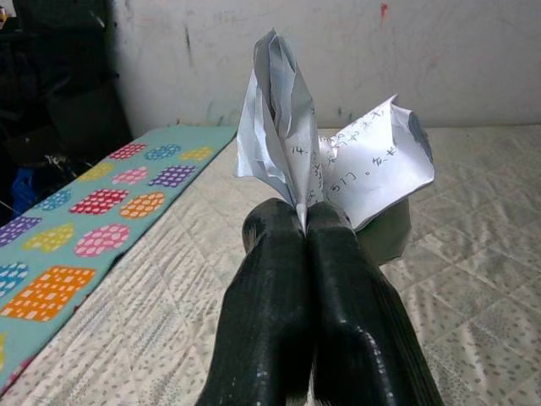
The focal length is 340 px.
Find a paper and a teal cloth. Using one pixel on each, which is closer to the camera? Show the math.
Paper: pixel (365, 168), depth ≈ 12.9 cm
Teal cloth: pixel (30, 257), depth ≈ 80.6 cm
Comparison: 12.9 < 80.6
Closer to the camera: paper
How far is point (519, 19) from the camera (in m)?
1.00
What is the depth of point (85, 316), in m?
0.63
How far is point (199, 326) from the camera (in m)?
0.57
